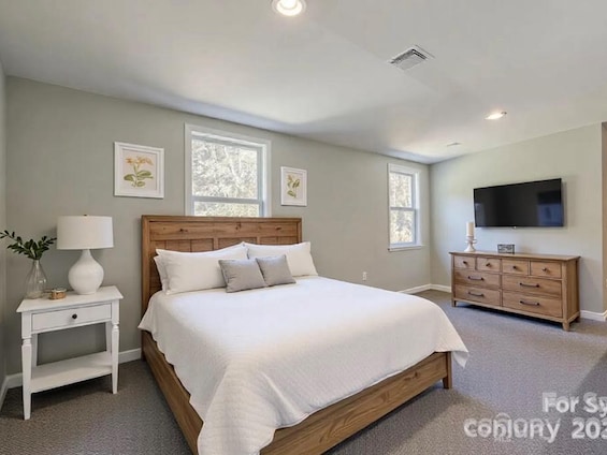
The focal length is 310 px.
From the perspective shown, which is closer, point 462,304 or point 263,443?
point 263,443

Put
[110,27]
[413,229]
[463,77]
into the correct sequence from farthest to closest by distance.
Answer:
[413,229], [463,77], [110,27]

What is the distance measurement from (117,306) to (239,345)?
1.37 metres

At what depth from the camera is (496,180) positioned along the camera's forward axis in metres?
4.67

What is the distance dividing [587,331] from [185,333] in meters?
4.22

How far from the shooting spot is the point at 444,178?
5.46 meters

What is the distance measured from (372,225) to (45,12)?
418 cm

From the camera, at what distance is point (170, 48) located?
210 cm

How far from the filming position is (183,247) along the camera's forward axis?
3.08m

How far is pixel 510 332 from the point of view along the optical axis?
11.2 ft

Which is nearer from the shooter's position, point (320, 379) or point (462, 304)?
point (320, 379)

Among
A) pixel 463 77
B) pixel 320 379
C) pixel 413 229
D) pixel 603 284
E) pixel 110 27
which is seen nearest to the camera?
pixel 320 379

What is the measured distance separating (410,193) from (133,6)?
4893 millimetres

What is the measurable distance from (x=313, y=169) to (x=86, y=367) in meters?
3.14

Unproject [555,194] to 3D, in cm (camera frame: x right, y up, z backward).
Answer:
(333, 43, -398)

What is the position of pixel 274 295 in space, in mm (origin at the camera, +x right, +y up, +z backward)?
(-225, -534, -2411)

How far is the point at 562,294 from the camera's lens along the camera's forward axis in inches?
137

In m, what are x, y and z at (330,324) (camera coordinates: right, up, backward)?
(0.15, -0.55, -1.73)

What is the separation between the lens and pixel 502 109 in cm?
320

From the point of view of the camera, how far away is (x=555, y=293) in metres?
3.54

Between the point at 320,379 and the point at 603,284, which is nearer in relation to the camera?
the point at 320,379

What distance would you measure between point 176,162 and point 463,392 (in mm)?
3198

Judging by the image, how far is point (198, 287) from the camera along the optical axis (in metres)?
2.62
